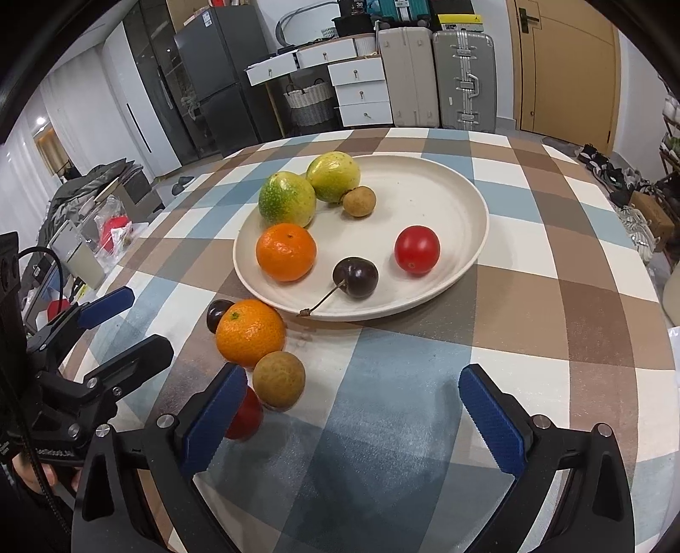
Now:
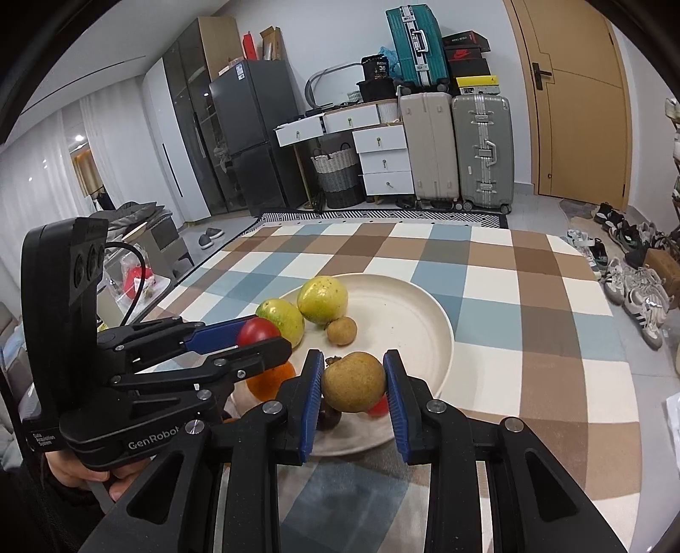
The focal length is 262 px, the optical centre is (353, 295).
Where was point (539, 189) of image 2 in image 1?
[521, 124]
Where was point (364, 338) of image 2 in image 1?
[383, 211]
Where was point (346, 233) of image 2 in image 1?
[339, 138]
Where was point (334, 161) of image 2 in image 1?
[308, 95]
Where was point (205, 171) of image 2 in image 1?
[173, 122]
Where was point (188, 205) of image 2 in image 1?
[158, 159]
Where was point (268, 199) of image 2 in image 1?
[240, 140]
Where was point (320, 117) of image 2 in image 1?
[293, 53]
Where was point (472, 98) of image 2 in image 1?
[454, 33]
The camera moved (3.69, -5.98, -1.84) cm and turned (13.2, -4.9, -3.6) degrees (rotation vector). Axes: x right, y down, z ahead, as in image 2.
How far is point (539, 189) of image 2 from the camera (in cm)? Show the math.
Match in image 1: (521, 124)
Lens distortion: too large to triangulate
Depth by eye ≈ 147.4 cm
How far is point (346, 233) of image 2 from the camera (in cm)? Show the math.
Match in image 1: (339, 138)
Lens distortion: too large to triangulate
Depth by eye ≈ 44.8 cm
